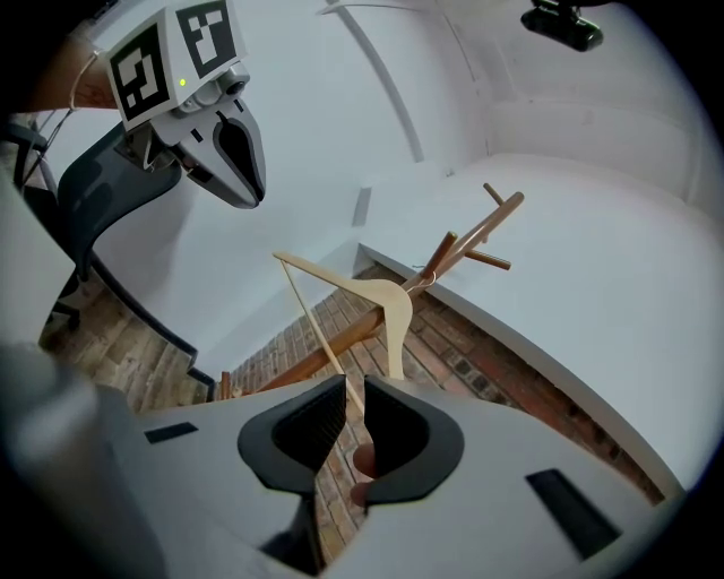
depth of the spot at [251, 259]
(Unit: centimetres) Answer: 79.3 cm.
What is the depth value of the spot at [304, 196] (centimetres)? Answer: 80.8 cm.
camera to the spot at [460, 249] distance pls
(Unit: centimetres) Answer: 29.7 cm.
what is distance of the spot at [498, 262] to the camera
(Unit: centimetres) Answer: 27.3 cm.
